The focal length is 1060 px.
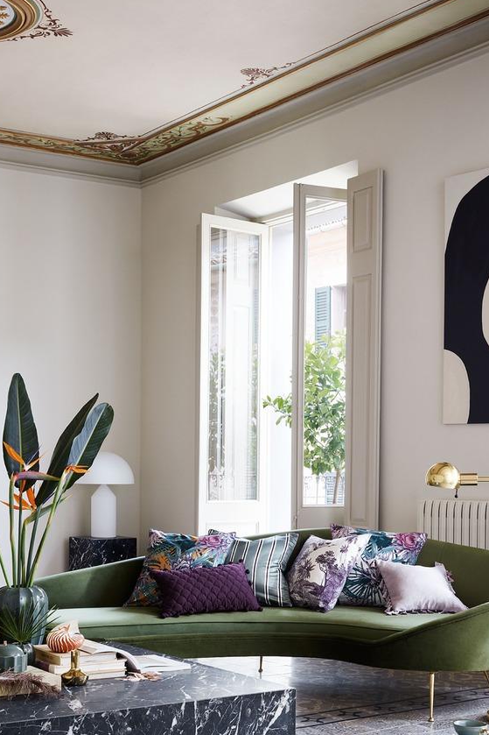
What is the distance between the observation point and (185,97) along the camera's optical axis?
708 cm

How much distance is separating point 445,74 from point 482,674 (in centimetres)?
329

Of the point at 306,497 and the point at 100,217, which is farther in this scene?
the point at 100,217

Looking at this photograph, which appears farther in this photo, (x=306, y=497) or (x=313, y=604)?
(x=306, y=497)

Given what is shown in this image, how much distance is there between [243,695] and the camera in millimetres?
3159

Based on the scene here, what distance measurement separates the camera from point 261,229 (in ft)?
26.1

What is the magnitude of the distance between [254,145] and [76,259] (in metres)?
1.84

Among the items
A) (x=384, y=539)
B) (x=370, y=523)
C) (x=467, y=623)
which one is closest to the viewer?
(x=467, y=623)

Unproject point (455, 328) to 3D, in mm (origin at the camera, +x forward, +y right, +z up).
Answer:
(5860, 1162, 211)

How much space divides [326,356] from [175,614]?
2.63 metres

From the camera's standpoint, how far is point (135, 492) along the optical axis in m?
8.69

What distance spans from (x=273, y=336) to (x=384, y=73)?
2.51m

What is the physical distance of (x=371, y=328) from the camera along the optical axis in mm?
6363

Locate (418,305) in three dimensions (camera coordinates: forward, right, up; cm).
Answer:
(612, 100, 36)

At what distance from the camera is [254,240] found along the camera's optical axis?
796 centimetres

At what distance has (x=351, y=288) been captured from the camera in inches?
257

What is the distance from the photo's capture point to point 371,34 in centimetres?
596

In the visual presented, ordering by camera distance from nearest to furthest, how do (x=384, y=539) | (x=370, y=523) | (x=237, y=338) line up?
(x=384, y=539)
(x=370, y=523)
(x=237, y=338)

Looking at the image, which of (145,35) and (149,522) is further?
(149,522)

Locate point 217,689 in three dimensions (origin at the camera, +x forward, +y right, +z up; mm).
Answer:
(3241, -84, -997)

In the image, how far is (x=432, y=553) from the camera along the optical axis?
515 centimetres

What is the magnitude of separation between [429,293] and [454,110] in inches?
40.4

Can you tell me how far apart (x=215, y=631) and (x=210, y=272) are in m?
3.59
